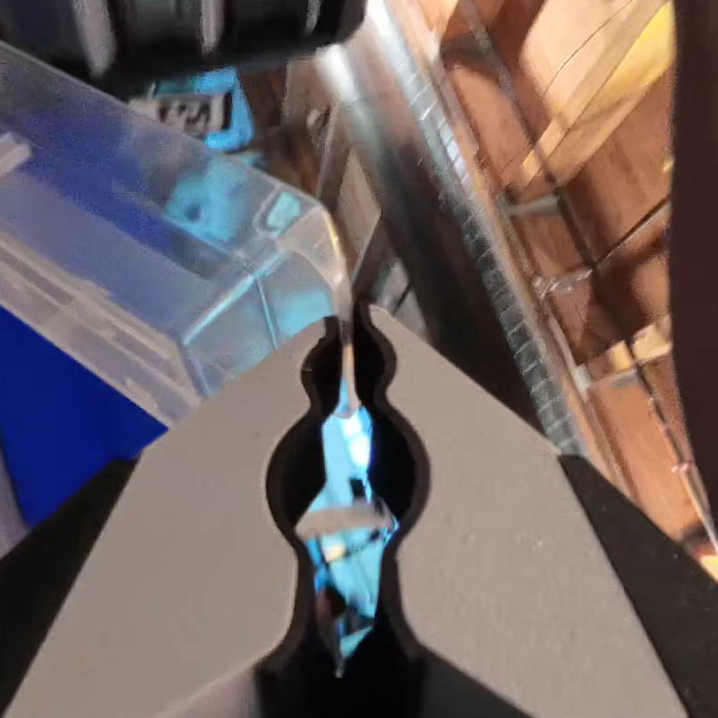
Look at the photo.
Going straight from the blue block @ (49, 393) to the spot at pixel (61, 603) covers 28 centimeters.
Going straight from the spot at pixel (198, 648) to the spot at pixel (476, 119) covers 530 centimeters.
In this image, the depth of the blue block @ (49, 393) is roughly 33 centimeters.
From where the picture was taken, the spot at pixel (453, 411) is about 11 centimeters away.
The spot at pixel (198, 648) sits 7 centimeters from the camera.
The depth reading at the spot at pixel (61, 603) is 7 centimeters.
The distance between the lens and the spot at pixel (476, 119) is 504 centimeters.
